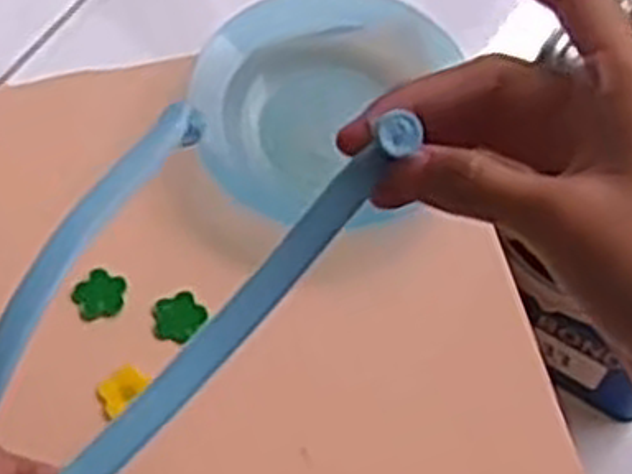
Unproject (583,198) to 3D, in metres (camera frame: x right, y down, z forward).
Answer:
(0.066, -0.009, 0.300)

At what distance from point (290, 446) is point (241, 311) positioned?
0.17 meters

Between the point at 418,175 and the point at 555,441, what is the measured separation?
201mm

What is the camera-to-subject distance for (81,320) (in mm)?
516

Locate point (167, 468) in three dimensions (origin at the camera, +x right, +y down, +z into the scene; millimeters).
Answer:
(-62, 96, 484)

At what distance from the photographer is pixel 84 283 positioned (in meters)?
0.52

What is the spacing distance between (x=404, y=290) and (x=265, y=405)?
80mm

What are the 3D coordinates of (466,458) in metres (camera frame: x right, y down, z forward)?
(0.062, 0.092, 0.489)

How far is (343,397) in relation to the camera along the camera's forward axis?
50.7cm

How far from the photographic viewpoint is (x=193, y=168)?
0.55 metres

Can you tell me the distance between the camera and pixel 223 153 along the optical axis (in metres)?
0.55

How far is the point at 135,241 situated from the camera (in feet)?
1.76

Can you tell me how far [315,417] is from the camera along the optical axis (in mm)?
503

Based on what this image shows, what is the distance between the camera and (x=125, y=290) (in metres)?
0.53

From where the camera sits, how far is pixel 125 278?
53.1 cm
